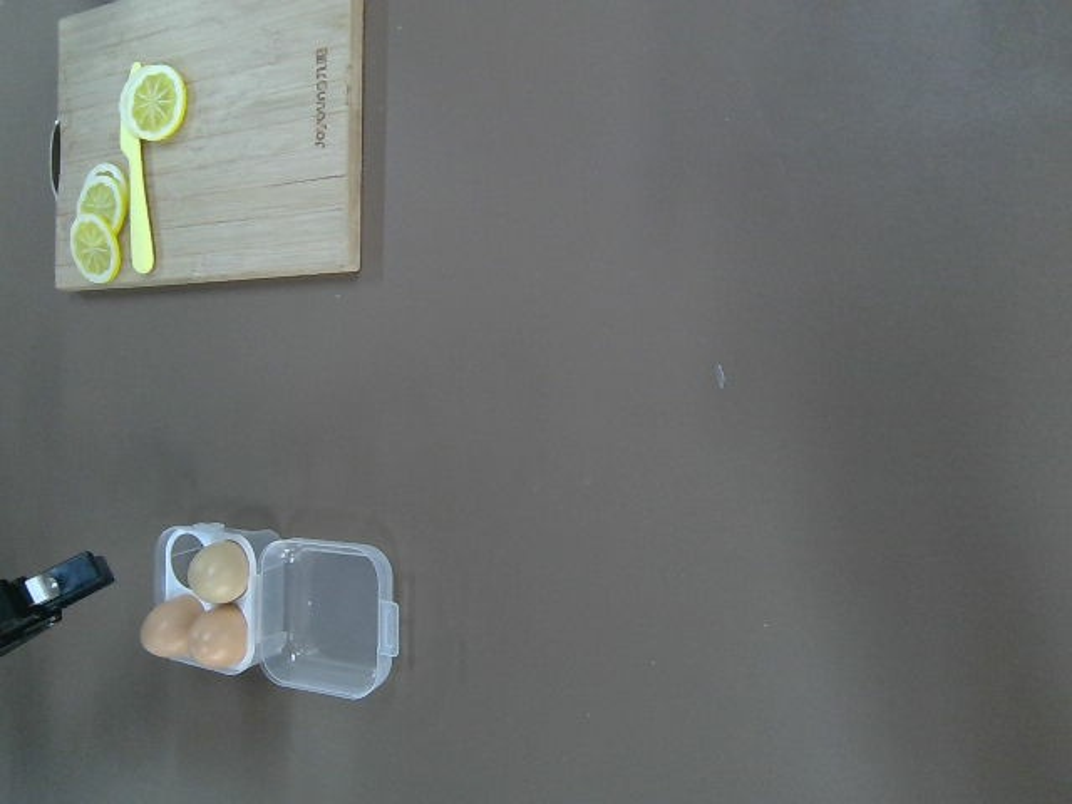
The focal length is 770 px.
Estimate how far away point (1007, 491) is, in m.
0.371
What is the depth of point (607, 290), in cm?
46.4
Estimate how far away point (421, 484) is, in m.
0.525
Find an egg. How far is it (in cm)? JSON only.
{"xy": [218, 577], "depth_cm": 53.6}
